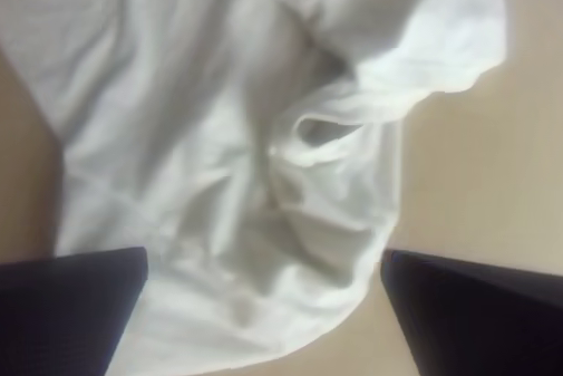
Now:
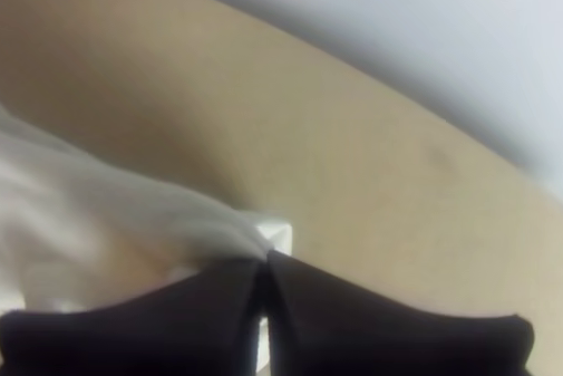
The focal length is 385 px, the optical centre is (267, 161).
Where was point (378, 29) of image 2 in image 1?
out of view
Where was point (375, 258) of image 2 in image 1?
[532, 26]
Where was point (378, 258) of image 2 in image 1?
[533, 27]
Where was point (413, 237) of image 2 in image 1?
[550, 25]
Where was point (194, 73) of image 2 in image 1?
out of view
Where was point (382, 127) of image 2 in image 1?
out of view
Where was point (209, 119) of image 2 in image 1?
out of view
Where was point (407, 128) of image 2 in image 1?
out of view
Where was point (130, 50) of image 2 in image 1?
out of view
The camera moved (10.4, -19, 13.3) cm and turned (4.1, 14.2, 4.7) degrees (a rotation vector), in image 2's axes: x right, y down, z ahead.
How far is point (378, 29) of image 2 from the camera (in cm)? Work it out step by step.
Match in image 1: out of view, so can't triangulate
Depth ≈ 37.9 cm
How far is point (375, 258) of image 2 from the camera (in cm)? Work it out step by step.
Match in image 1: (532, 26)
Lens distortion: too large to triangulate
Depth ≈ 23.1 cm
